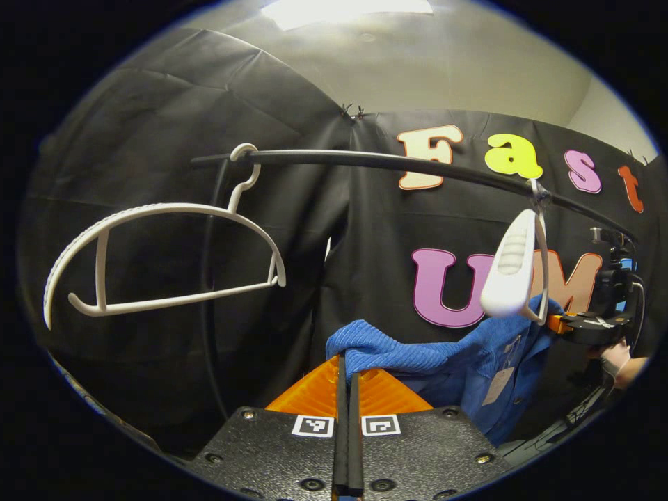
**Do you think the point at (236, 136) or the point at (426, 172) is closer to the camera?**
From the camera's viewpoint, the closer of the point at (236, 136) and the point at (426, 172) is the point at (426, 172).

**which one is more distant the point at (307, 129) or the point at (232, 130)**
Between the point at (307, 129) and the point at (232, 130), the more distant from the lens is the point at (307, 129).

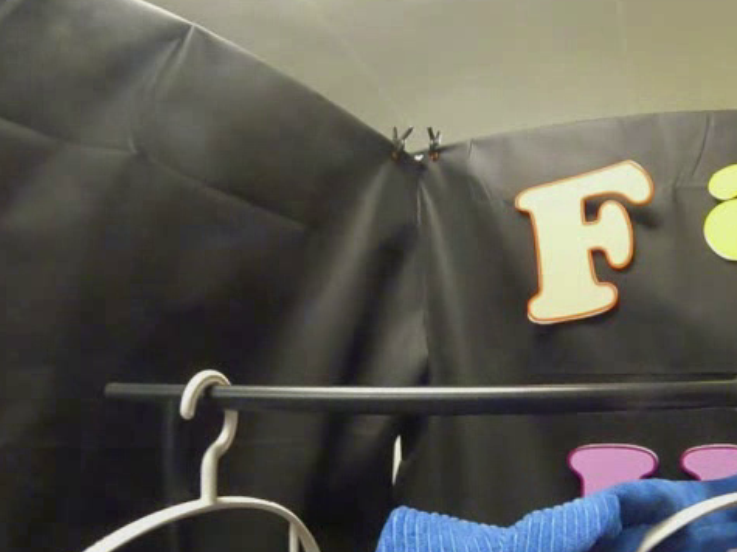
**Do you think the point at (554, 127) or the point at (89, 76) is closer to the camera?**
From the camera's viewpoint, the closer of the point at (554, 127) and the point at (89, 76) is the point at (89, 76).

**which one is more distant the point at (570, 335) or the point at (62, 148)**
Between the point at (570, 335) and the point at (62, 148), the more distant from the lens is the point at (570, 335).

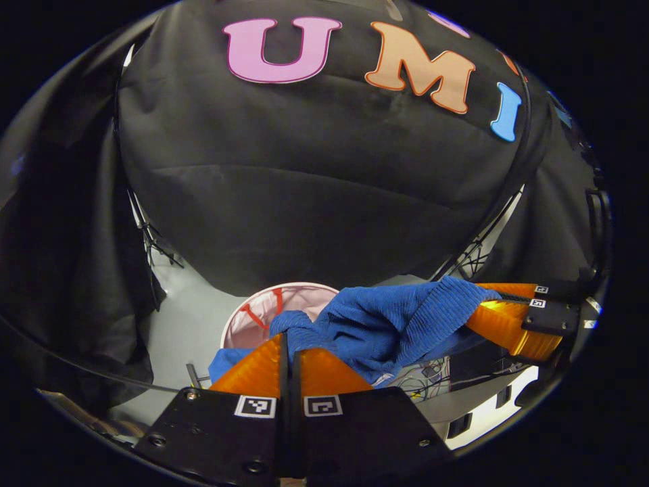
**which one is more distant the point at (352, 126) or the point at (385, 208)**
Between the point at (352, 126) and the point at (385, 208), the more distant from the lens is the point at (385, 208).

